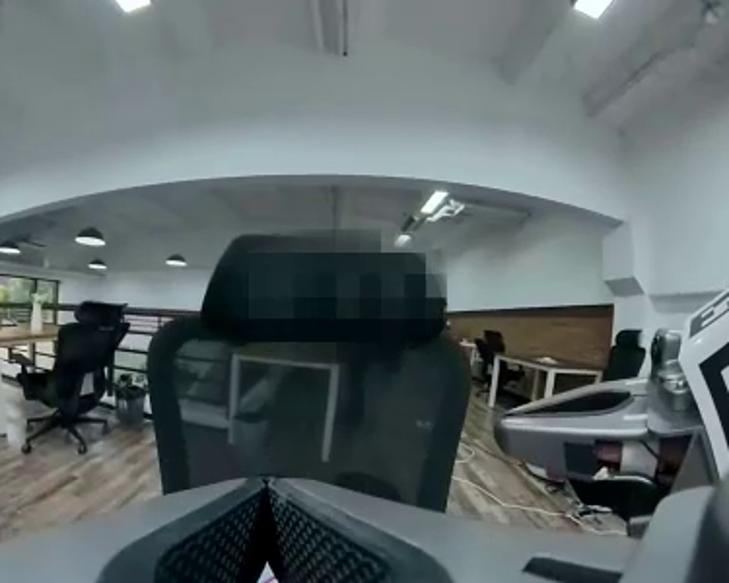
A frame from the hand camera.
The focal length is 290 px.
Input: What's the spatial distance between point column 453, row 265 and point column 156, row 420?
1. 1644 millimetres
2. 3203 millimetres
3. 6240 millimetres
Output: 3. 6240 millimetres
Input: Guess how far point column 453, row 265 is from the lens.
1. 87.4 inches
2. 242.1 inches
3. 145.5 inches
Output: 2. 242.1 inches
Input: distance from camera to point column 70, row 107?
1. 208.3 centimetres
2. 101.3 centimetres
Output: 1. 208.3 centimetres
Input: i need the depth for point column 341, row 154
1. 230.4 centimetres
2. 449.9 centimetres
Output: 1. 230.4 centimetres
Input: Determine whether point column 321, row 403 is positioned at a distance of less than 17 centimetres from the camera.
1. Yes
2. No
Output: 2. No
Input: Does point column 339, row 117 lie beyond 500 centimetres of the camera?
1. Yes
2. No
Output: 2. No
